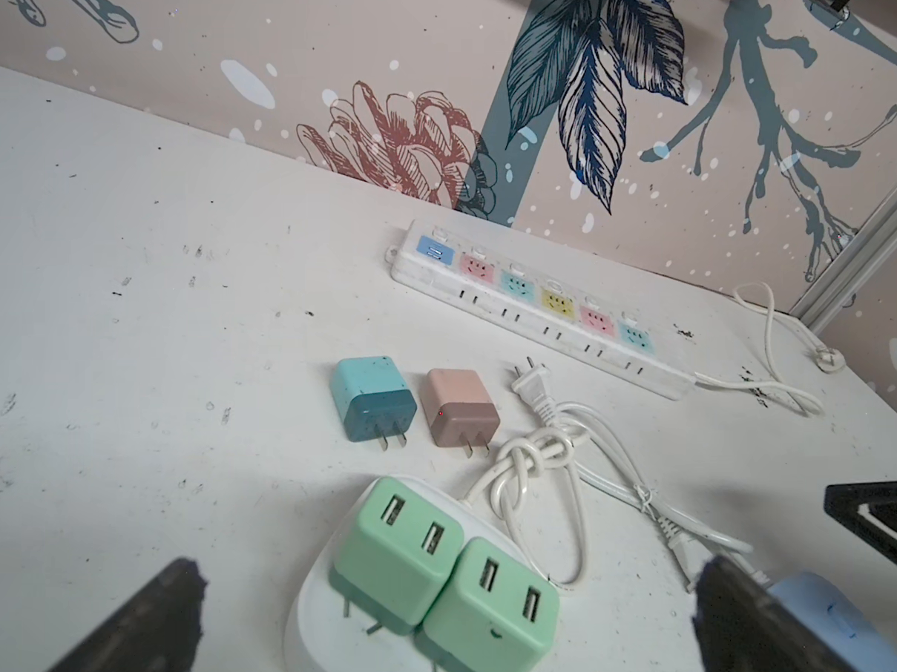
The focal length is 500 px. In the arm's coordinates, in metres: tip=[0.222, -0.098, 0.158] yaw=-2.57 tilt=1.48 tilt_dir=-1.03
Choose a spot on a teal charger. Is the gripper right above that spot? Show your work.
Teal charger: at (369, 397)
Going straight down, the gripper lands: below the image
Offset right in the image ≈ 0.004 m
Offset up in the image ≈ 0.172 m
Image right, in the arm's axes = (cos(yaw), sin(yaw)) = (cos(-2.57), sin(-2.57)) = (-0.841, -0.541)
Image up, in the arm's axes = (-sin(yaw), cos(yaw)) = (0.541, -0.841)
Move = offset right * image right + offset up * image up = 0.004 * (-0.841, -0.541) + 0.172 * (0.541, -0.841) = (0.090, -0.147) m
Goal = tip + move = (0.222, -0.098) + (0.090, -0.147) = (0.312, -0.245) m
Length of the move = sqrt(0.090^2 + (-0.147)^2) = 0.172 m
Lined up (within 0.02 m)? 0.172 >= 0.02, so no
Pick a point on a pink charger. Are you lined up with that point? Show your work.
Pink charger: at (461, 405)
Going straight down, the gripper lands: below the image
Offset right in the image ≈ 0.063 m
Offset up in the image ≈ 0.187 m
Image right, in the arm's axes = (cos(yaw), sin(yaw)) = (cos(-2.57), sin(-2.57)) = (-0.841, -0.541)
Image up, in the arm's axes = (-sin(yaw), cos(yaw)) = (0.541, -0.841)
Move = offset right * image right + offset up * image up = 0.063 * (-0.841, -0.541) + 0.187 * (0.541, -0.841) = (0.048, -0.191) m
Goal = tip + move = (0.222, -0.098) + (0.048, -0.191) = (0.270, -0.289) m
Length of the move = sqrt(0.048^2 + (-0.191)^2) = 0.197 m
Lined up (within 0.02 m)? 0.197 >= 0.02, so no
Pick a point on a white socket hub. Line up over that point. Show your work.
White socket hub: at (310, 638)
Going straight down, the gripper lands: below the image
Offset right in the image ≈ -0.004 m
Offset up in the image ≈ 0.045 m
Image right, in the arm's axes = (cos(yaw), sin(yaw)) = (cos(-2.57), sin(-2.57)) = (-0.841, -0.541)
Image up, in the arm's axes = (-sin(yaw), cos(yaw)) = (0.541, -0.841)
Move = offset right * image right + offset up * image up = -0.004 * (-0.841, -0.541) + 0.045 * (0.541, -0.841) = (0.028, -0.036) m
Goal = tip + move = (0.222, -0.098) + (0.028, -0.036) = (0.250, -0.134) m
Length of the move = sqrt(0.028^2 + (-0.036)^2) = 0.046 m
Lined up already (within 0.02 m)? 0.046 >= 0.02, so no
